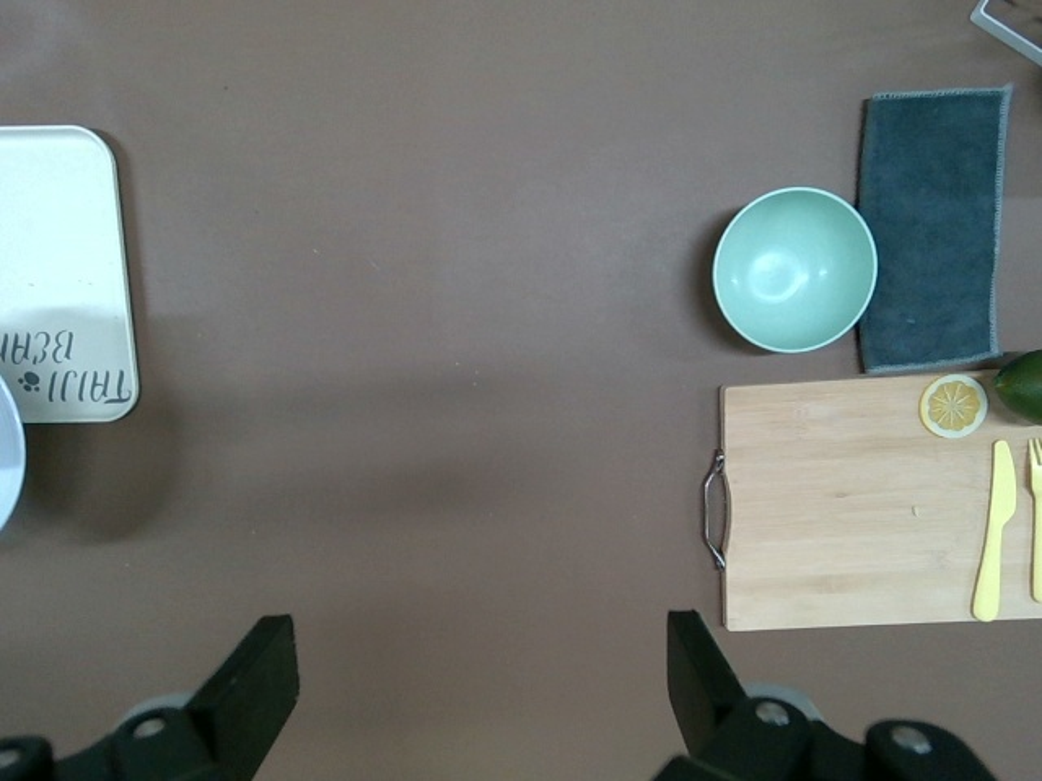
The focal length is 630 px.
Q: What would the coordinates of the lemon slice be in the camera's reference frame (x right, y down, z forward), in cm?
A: (38.4, 0.9, 55.9)
